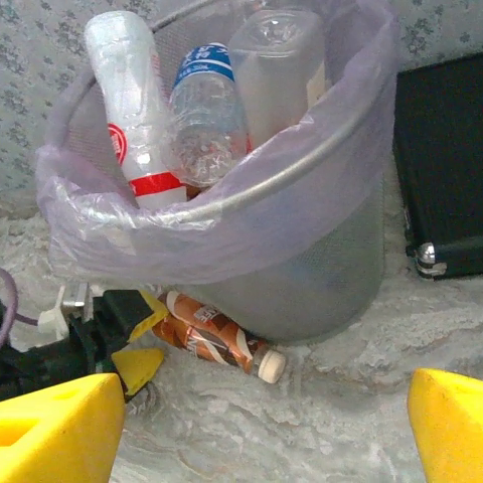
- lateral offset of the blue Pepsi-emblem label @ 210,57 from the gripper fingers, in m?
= left 0.041
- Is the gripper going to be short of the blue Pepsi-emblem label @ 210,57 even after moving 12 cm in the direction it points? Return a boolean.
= True
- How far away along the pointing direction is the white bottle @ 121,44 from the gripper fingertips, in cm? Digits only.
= 27.3
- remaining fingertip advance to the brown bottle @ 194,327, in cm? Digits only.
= 28.3
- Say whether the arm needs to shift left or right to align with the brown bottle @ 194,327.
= left
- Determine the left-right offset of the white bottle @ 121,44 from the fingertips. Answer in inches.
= left 4.3
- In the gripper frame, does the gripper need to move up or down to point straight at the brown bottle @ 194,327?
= down
